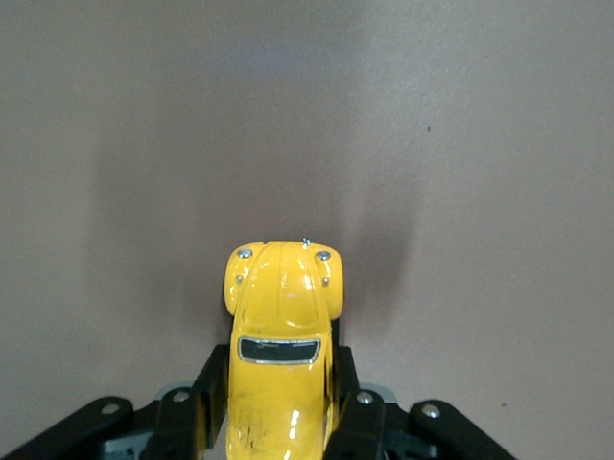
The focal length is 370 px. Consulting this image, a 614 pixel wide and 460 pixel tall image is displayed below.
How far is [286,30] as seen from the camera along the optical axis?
0.500 ft

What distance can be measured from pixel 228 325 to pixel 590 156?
0.170 meters

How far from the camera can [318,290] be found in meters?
0.133

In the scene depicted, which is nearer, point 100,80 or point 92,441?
point 92,441

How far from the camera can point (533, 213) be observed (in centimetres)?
15.7

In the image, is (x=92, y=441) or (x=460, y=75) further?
(x=460, y=75)

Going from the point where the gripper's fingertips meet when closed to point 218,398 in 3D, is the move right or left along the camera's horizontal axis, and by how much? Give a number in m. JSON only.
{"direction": "left", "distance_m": 0.021}

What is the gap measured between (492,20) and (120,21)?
0.154m

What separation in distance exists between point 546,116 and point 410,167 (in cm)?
6.1

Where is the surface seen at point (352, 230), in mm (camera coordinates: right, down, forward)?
(18, 0, 158)

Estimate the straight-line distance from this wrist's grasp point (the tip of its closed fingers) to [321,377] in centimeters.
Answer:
3.9

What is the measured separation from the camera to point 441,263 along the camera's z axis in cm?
15.9

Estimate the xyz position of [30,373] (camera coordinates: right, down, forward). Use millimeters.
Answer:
(-122, 62, 161)

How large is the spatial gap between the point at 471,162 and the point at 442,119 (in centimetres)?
2.2

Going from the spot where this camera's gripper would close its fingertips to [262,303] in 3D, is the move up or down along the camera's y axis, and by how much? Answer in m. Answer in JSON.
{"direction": "up", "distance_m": 0.034}

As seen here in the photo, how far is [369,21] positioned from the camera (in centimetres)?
15.2

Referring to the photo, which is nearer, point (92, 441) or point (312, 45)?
point (92, 441)

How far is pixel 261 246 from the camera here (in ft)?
0.473

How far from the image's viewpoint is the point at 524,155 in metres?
0.156

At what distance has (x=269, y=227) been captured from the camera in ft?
0.517

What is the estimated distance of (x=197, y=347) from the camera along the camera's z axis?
6.32 inches

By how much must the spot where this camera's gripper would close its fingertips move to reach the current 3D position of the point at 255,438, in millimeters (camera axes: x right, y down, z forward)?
(-7, 10, -40)

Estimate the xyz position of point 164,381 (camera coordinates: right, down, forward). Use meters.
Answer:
(-0.063, 0.066, 0.162)

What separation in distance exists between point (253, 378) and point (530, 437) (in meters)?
0.130

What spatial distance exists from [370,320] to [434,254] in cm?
3.9
